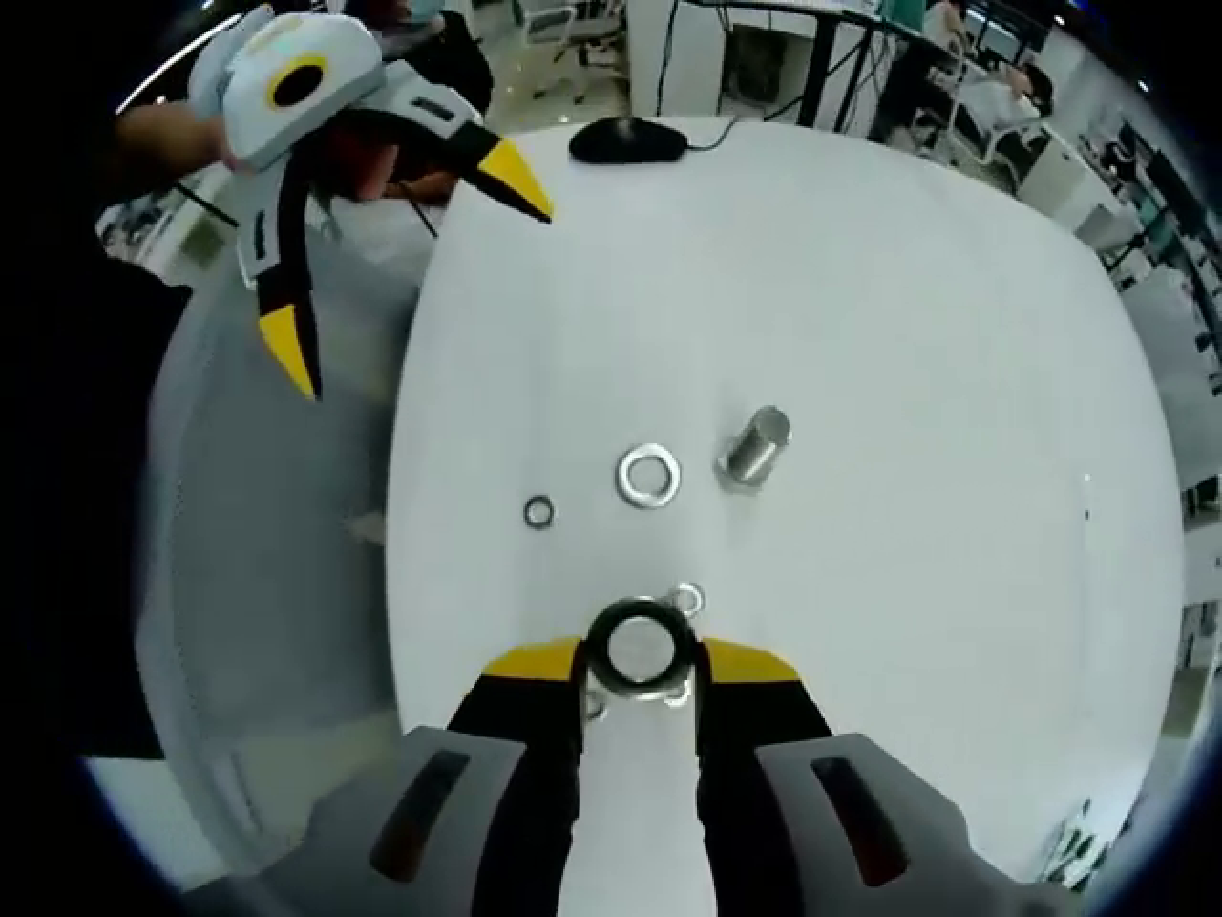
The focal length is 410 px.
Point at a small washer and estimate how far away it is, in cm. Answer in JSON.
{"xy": [652, 449], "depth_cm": 22.5}
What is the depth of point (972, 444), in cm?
21.2
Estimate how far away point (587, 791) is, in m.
0.18
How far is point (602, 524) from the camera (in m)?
0.22
